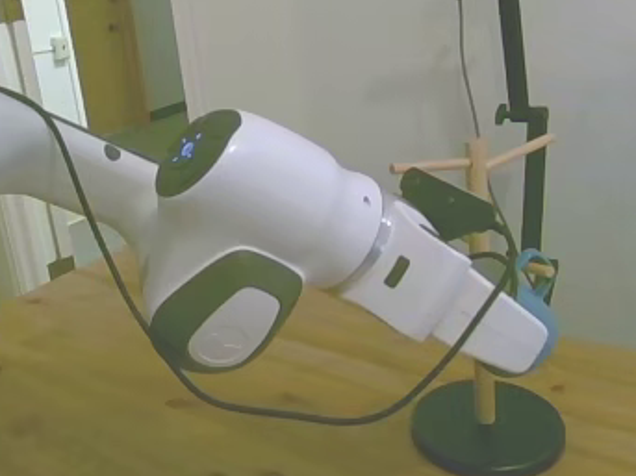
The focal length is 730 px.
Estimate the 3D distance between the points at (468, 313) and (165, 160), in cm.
21.5
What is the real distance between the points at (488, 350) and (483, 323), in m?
0.020
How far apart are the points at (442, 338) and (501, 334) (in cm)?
3.8
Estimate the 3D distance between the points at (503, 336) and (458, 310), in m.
0.033
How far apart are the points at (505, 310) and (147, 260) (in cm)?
24.0
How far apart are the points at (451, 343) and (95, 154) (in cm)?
27.9
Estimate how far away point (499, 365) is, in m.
0.464
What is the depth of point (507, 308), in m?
0.456
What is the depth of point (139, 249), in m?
0.536
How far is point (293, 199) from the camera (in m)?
0.449
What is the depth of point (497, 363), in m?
0.463
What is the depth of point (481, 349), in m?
0.458
